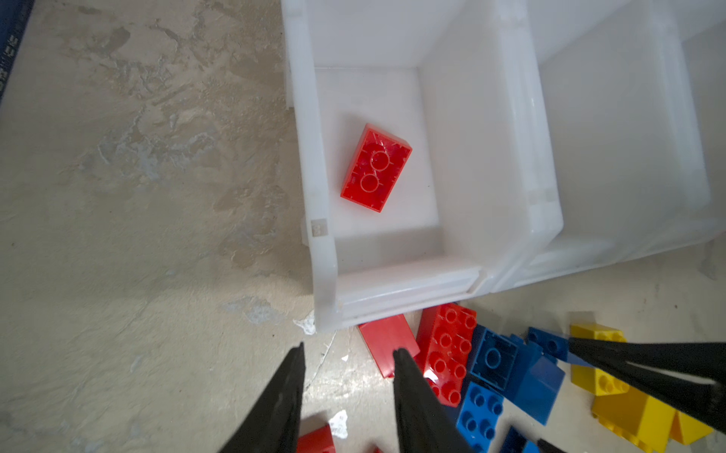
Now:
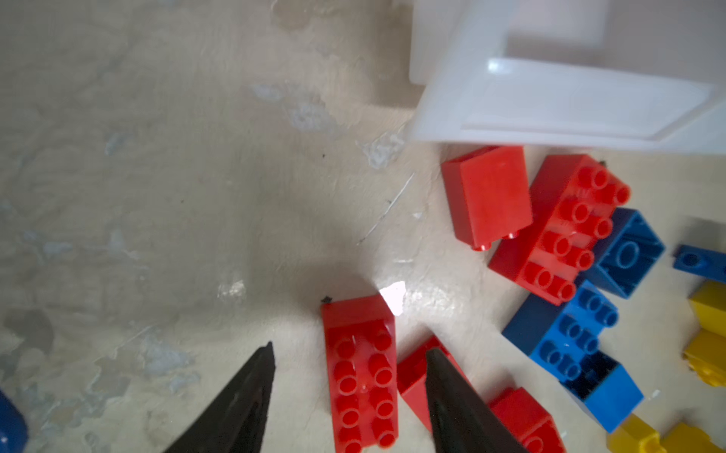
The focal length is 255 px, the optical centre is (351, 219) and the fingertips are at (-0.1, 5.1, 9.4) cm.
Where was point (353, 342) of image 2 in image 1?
out of view
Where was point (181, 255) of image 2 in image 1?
[180, 430]
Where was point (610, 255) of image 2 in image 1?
[478, 363]
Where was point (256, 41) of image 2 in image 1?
[223, 279]
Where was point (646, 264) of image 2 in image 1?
[509, 360]
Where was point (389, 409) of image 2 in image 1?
out of view
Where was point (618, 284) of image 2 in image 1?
[491, 381]
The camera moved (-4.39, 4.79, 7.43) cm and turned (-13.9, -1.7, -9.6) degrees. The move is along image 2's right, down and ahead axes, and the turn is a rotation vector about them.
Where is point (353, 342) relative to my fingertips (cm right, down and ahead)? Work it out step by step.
In image 1: out of view, so can't triangulate
Depth by eye ~ 10.8 cm
Right of the camera ~ 0.1 cm
Down from the camera ~ 4.9 cm
From the fingertips = (right, down, depth) - fingertips = (0.1, 4.9, 10.8) - (-0.1, 5.1, 9.4) = (0.2, -0.2, 1.4) cm
If I closed now, would that point be between the fingertips? maybe
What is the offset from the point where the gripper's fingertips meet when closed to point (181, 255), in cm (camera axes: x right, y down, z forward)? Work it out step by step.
In image 1: (180, 430)
Lens distortion: small, but non-square pixels can throw off triangulation
Depth by eye ~ 11.0 cm
Right of the camera ~ -7.3 cm
Down from the camera ~ 1.4 cm
From the fingertips = (right, down, depth) - fingertips = (-7.3, 1.4, 11.0) - (-0.1, 5.1, 9.4) = (-7.2, -3.7, 1.6) cm
If I closed now, would that point be between the fingertips? no
